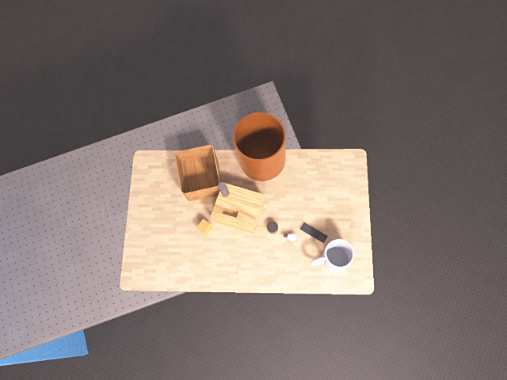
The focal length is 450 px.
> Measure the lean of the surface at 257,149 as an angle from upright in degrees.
90
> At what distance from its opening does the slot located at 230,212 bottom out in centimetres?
2
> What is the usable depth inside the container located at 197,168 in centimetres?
7
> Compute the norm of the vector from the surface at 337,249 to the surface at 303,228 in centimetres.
11
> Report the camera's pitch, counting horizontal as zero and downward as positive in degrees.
72
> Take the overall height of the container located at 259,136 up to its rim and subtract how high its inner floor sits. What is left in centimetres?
16
